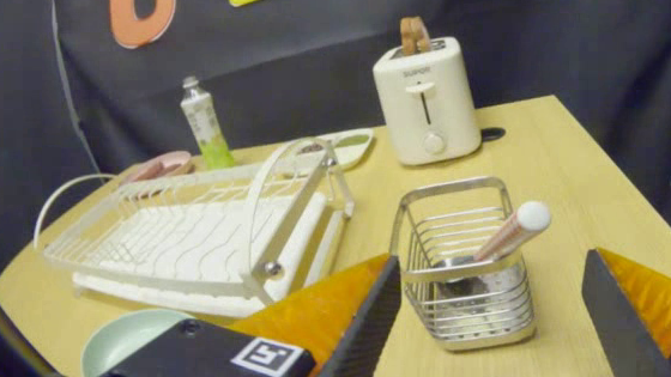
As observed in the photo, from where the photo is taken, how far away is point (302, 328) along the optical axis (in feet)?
0.36

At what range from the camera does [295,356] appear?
8.6 cm

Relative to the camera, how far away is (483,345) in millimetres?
219

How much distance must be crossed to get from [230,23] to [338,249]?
0.71 meters

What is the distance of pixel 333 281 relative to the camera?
0.14m

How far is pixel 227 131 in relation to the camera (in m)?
0.96

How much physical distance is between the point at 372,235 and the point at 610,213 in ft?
0.78

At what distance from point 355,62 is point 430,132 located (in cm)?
39.9

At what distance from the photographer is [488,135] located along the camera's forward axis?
0.53 meters

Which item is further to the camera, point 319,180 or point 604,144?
point 604,144

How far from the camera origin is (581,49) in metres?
0.65

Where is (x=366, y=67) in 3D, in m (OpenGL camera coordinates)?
(0.058, 0.295, -0.797)

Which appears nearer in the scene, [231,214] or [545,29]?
[231,214]

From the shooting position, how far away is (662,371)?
55 mm

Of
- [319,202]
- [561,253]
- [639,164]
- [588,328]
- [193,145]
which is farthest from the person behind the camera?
[193,145]

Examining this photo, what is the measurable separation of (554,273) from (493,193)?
147mm

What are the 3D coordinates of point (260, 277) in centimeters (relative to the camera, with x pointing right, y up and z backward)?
(-5.9, -7.4, -27.1)

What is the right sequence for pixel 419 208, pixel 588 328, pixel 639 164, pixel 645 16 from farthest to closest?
1. pixel 639 164
2. pixel 645 16
3. pixel 419 208
4. pixel 588 328

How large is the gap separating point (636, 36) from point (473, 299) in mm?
806

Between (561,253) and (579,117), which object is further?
(579,117)

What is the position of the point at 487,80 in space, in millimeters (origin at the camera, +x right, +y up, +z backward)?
(318, 264, -747)

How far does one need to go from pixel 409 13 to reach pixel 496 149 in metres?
0.43

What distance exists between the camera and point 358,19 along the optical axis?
0.75 metres
